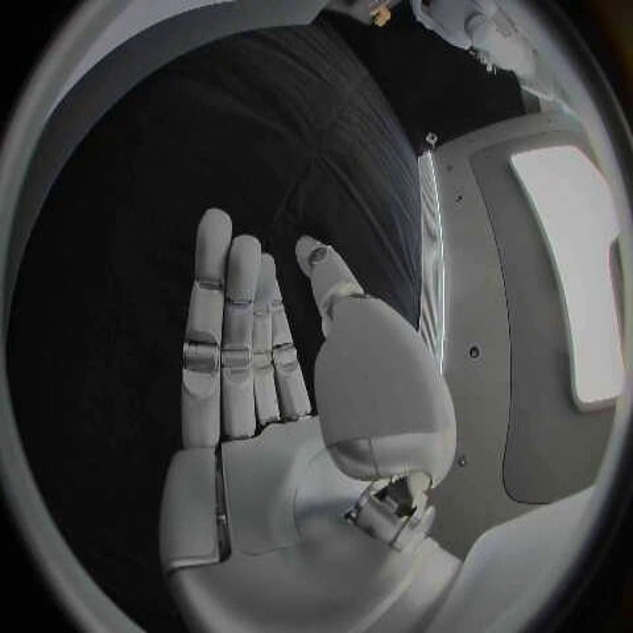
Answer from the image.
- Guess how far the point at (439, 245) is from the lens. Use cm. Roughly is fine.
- Approx. 158 centimetres
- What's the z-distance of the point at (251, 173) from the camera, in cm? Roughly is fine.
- Approx. 55 centimetres
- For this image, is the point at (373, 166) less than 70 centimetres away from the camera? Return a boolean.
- False
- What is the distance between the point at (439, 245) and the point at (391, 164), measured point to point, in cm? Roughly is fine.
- Approx. 87 centimetres
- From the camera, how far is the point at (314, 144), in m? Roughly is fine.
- Approx. 0.76 metres
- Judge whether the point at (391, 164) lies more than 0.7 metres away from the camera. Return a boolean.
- True
